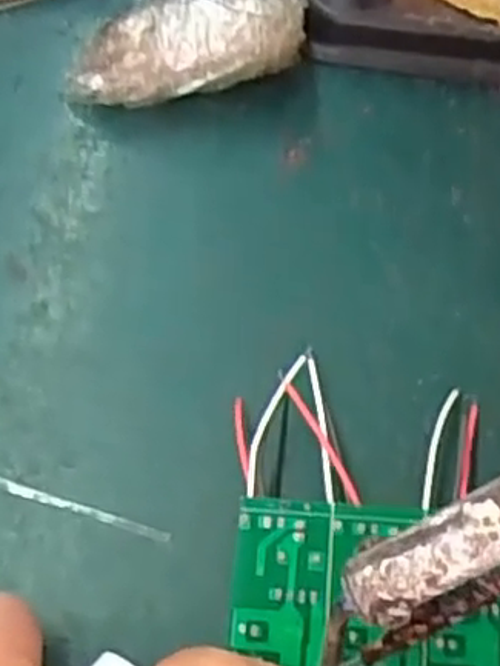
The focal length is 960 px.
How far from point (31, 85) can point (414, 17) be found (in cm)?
12.0

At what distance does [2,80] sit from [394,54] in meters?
0.122

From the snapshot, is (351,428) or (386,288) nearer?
(351,428)

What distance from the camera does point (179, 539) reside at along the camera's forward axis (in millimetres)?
222

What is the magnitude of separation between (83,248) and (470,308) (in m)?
0.106

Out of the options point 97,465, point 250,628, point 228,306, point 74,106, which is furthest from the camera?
point 74,106

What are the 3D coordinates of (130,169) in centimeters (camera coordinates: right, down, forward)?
(-3.5, -4.7, 28.2)

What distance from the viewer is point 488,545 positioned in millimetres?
161

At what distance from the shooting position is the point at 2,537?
0.223m

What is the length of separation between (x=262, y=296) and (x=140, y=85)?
7.6cm

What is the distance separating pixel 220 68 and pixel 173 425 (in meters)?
0.109

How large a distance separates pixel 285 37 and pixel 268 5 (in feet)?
0.034

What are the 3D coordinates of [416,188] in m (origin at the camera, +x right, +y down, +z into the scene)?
(0.049, -0.042, 0.277)

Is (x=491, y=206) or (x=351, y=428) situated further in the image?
(x=491, y=206)

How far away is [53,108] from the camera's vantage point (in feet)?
0.965

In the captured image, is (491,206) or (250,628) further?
(491,206)

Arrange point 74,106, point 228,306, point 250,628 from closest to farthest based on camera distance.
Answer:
point 250,628 → point 228,306 → point 74,106

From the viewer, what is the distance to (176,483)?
0.230 m

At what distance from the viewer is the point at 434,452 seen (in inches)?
9.15

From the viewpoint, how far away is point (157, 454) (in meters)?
0.234

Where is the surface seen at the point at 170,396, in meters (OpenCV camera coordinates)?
(-0.020, 0.016, 0.242)

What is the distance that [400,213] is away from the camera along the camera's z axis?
0.895ft

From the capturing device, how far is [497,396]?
23.9 centimetres
